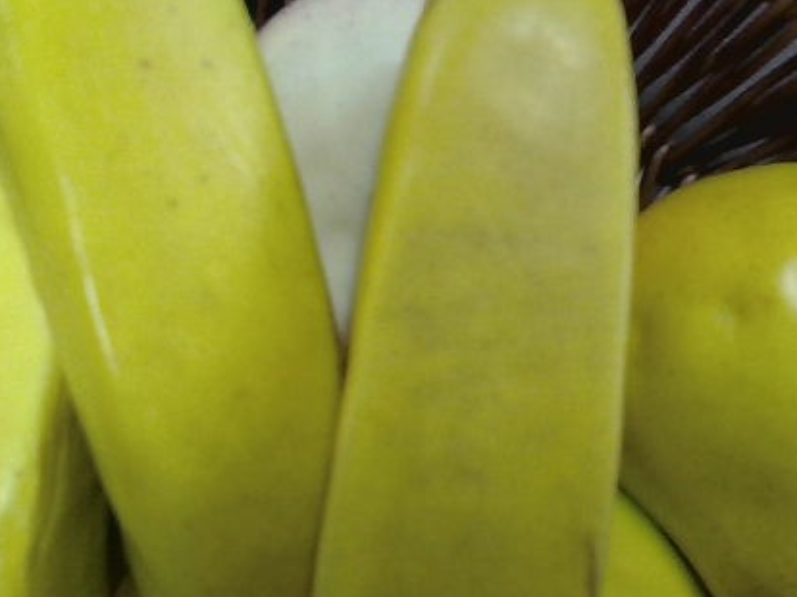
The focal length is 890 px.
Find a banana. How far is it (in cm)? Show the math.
Position in the image: (470, 499)
Opposite edges: (357, 307), (623, 346)
Apparent size = √((623 − 357)² + (346 − 307)²) = 269 px
True size ≈ 3.5 cm
Depth = focal length × true size / apparent size = 890 × 3.5 / 269 = 11.6 cm
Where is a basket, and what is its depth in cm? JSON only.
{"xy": [757, 72], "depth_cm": 19.0}
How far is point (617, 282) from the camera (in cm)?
11.4
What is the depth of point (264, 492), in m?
0.125
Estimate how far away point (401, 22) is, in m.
0.146
